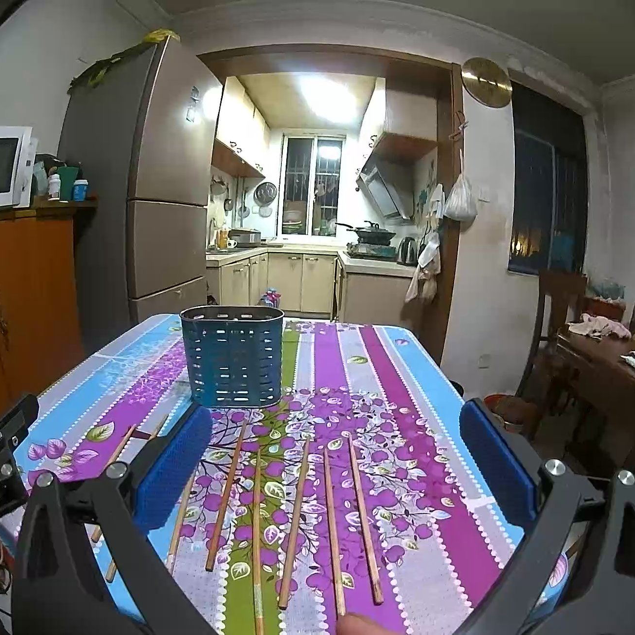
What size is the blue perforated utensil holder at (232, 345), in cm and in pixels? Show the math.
Physical span ≈ 15.6 cm
Opposite edges: (231, 306), (231, 407)
Span in pixels = 407 − 306 = 101 px
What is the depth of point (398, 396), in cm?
50.1
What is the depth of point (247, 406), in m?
0.43
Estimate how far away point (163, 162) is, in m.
0.88
